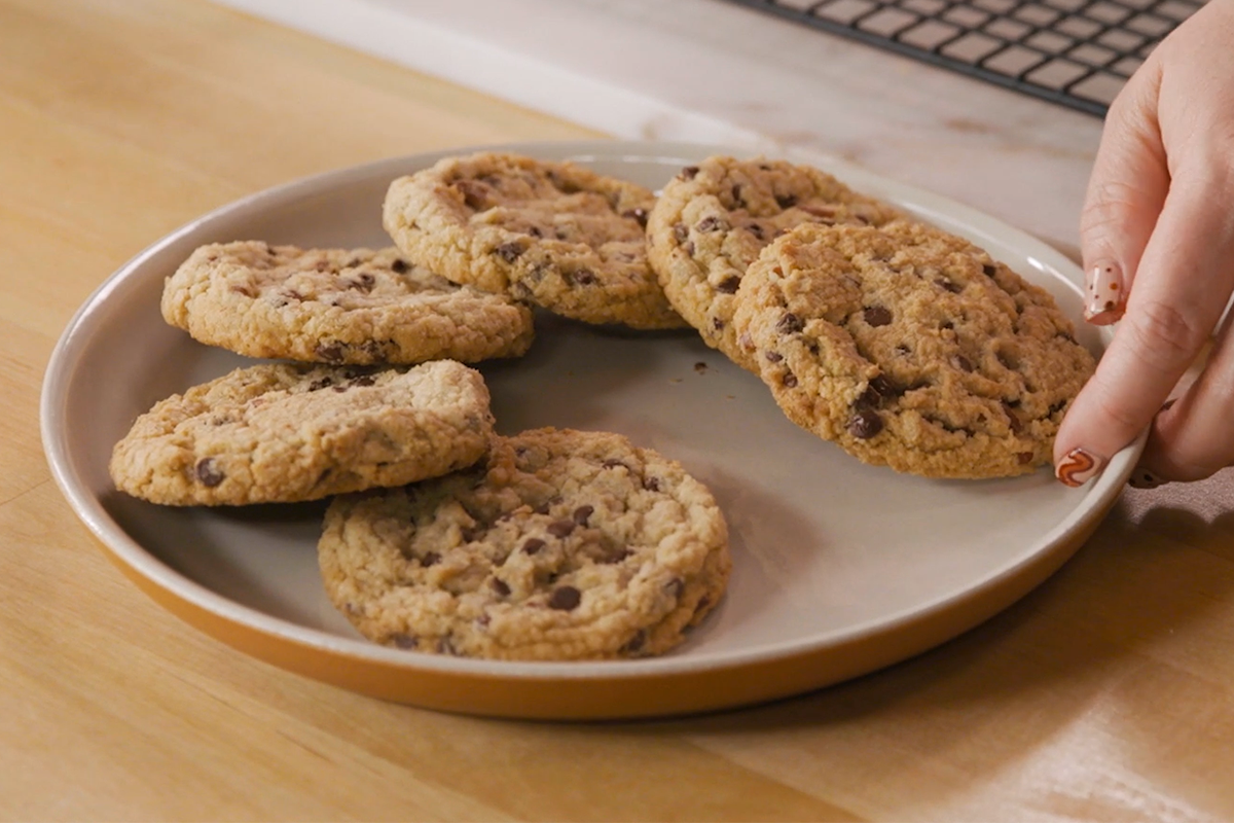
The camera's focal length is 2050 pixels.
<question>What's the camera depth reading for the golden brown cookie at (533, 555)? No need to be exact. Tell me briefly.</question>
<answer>Roughly 44cm from the viewpoint.</answer>
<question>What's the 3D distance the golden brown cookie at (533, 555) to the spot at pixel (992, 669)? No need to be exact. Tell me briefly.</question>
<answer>The distance is about 10cm.</answer>
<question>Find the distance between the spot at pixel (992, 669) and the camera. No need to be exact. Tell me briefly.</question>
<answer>Approximately 44cm.</answer>
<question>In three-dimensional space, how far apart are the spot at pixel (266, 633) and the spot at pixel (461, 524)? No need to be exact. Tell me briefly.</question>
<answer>Estimated: 5cm.</answer>
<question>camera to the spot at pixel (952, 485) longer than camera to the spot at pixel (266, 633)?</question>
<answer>Yes</answer>
